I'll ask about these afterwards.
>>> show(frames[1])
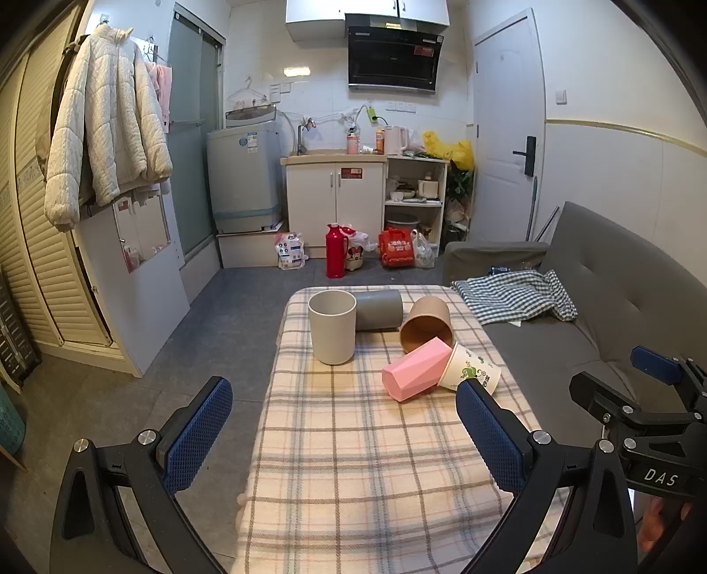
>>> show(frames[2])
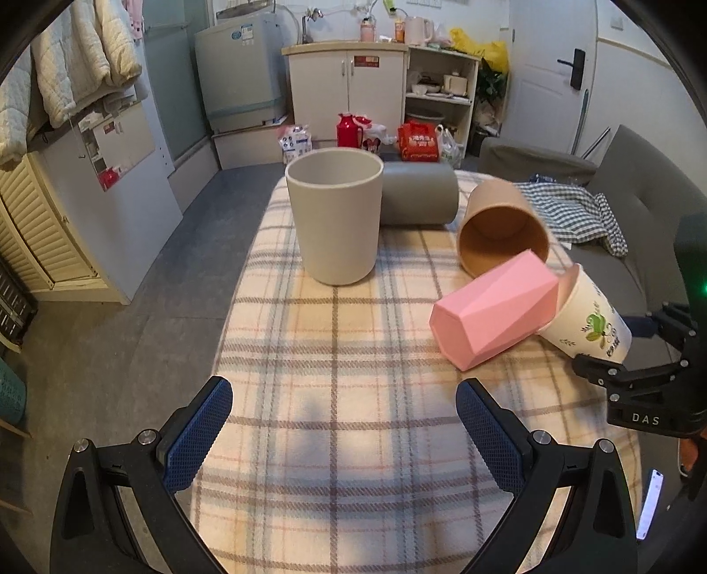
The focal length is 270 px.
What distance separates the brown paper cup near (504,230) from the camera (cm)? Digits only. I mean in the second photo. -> 24.5
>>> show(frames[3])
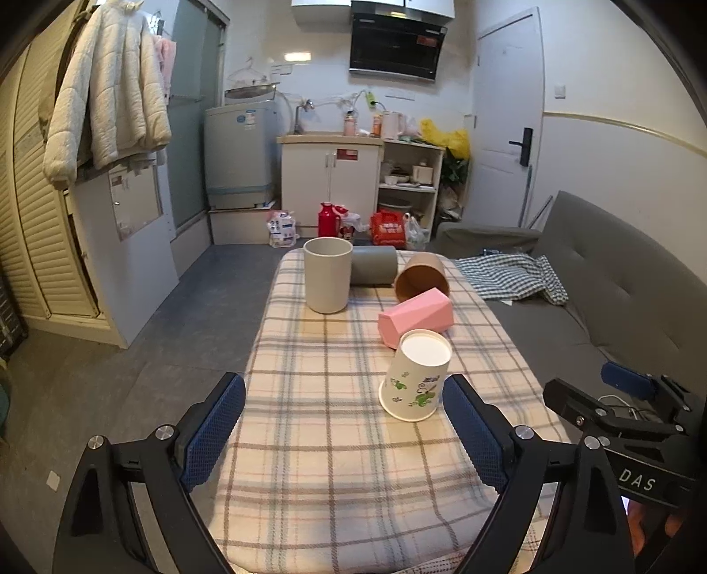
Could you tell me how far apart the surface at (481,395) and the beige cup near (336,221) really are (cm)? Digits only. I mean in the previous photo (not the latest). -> 14.3
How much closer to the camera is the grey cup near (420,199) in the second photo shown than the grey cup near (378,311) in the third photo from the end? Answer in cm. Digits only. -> 22.4
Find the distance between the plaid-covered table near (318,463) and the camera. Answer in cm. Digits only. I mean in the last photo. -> 22.5
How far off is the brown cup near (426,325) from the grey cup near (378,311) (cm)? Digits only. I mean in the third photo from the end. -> 9.5
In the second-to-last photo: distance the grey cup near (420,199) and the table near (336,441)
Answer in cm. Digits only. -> 23.0
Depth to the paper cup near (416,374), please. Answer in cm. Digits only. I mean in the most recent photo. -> 24.2
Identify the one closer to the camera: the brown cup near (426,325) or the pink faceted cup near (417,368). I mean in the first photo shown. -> pink faceted cup
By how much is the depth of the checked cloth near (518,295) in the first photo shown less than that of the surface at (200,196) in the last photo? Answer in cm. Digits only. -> 81.0
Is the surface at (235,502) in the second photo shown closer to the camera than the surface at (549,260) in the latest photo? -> Yes.
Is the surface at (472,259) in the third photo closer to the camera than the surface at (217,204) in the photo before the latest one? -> Yes.
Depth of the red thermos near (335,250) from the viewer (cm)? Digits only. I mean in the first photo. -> 174.4
